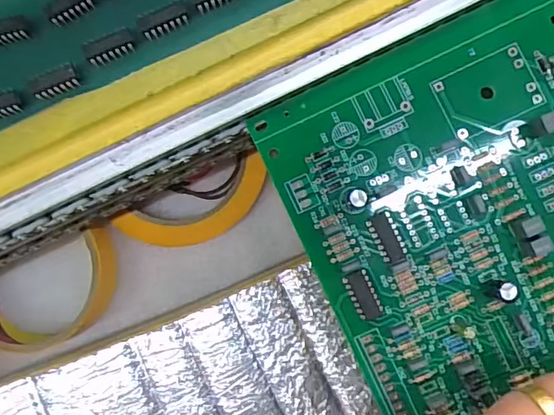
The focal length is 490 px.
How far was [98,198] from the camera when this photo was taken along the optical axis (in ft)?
0.645

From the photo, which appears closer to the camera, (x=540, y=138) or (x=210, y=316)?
(x=540, y=138)

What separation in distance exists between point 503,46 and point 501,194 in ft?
0.187

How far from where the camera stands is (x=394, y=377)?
0.191m

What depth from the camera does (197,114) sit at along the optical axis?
0.192 m

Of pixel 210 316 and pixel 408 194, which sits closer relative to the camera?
pixel 408 194

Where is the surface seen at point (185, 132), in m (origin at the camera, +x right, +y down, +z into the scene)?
(-0.036, -0.030, 0.193)

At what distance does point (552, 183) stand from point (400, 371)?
9.2 cm

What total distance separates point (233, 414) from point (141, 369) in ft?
0.199

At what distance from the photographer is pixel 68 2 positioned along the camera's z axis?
0.181m

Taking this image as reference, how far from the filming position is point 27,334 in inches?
10.71

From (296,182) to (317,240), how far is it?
24 millimetres

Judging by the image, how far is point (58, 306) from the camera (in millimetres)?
294

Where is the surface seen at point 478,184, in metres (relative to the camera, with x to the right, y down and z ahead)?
(0.077, -0.009, 0.192)

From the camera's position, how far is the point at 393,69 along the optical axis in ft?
0.641

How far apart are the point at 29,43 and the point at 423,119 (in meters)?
0.157

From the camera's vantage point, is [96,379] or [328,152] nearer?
[328,152]

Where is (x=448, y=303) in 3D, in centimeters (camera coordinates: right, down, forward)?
(6.5, 3.7, 19.1)

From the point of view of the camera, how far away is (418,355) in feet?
0.624

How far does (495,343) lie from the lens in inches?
7.47

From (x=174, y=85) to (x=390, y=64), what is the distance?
0.278ft
